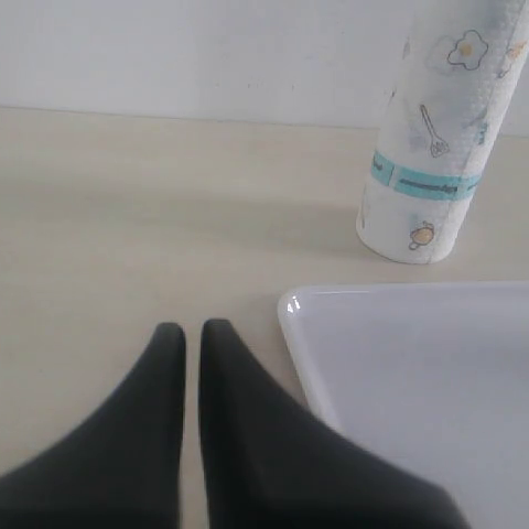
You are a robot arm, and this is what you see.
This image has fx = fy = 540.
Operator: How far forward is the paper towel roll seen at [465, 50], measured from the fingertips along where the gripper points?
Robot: Around 27.9 cm.
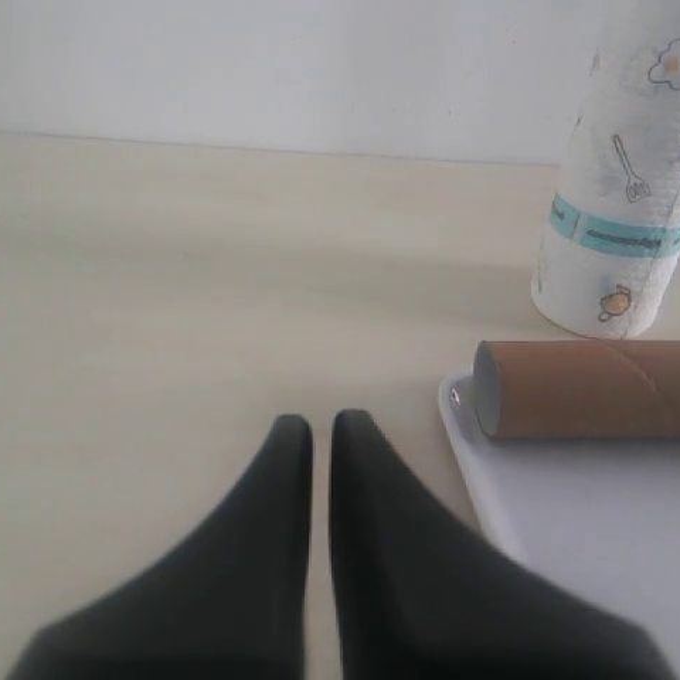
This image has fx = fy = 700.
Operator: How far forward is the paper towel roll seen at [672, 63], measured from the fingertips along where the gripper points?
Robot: Around 27.9 cm.
